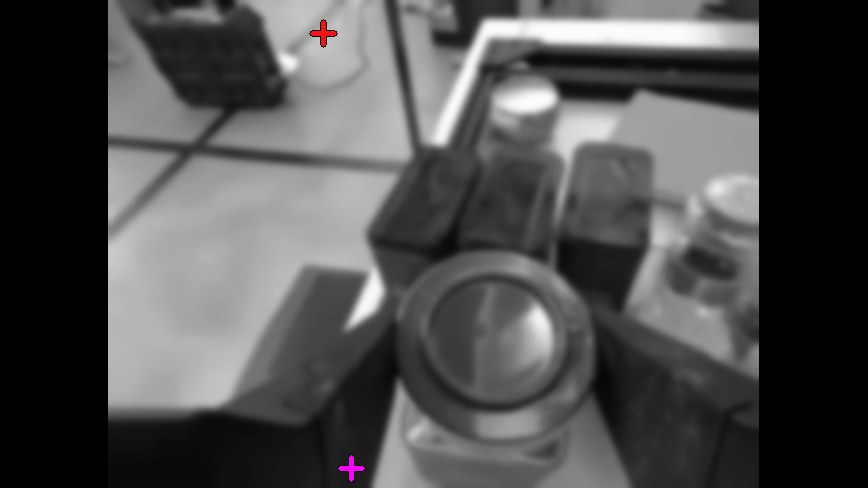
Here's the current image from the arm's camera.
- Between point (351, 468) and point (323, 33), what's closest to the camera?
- point (351, 468)
